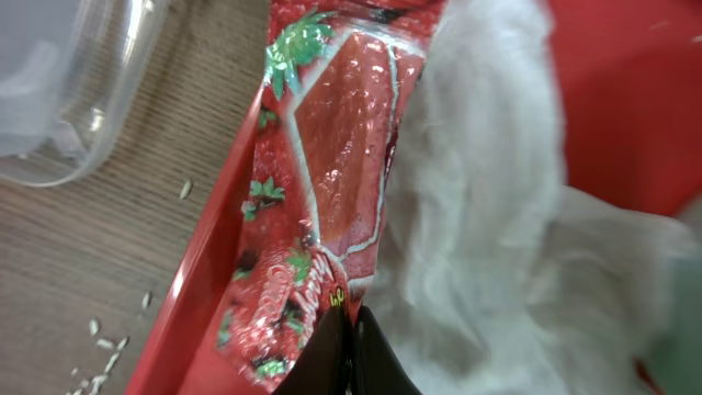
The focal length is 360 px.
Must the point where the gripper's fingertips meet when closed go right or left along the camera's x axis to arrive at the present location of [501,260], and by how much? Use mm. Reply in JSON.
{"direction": "right", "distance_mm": 54}

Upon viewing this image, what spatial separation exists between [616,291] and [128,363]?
7.50 inches

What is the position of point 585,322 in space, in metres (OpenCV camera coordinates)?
(0.087, 0.046, 0.130)

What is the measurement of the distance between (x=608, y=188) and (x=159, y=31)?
16.0 centimetres

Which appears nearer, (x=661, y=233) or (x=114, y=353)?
(x=661, y=233)

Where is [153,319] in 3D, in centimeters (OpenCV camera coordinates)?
(-7.8, 4.8, 13.9)

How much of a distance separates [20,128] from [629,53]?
202 mm

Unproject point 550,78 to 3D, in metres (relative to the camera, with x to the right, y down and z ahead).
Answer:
(0.064, -0.039, 0.114)

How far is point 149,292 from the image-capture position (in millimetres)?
137

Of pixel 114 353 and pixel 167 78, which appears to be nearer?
pixel 167 78

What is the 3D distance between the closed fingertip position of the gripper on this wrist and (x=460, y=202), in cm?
5.6

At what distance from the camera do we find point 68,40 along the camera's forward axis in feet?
0.376

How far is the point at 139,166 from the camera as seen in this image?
12.6cm

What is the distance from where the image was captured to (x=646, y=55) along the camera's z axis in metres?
0.112

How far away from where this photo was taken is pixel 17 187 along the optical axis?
0.423ft

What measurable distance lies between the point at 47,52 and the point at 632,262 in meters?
0.210

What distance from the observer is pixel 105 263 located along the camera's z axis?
0.441ft

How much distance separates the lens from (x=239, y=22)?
0.115 metres

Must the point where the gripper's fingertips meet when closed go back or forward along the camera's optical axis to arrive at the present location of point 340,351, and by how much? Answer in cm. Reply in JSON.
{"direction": "back", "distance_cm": 2.5}

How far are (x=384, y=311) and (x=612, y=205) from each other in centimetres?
8.8

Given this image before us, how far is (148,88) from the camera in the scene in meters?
0.120

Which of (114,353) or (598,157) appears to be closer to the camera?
(598,157)

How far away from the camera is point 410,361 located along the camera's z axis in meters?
0.128

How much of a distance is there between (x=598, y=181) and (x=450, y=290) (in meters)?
0.063

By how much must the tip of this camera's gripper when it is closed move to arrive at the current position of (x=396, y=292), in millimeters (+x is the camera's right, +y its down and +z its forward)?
(17, -1, 29)
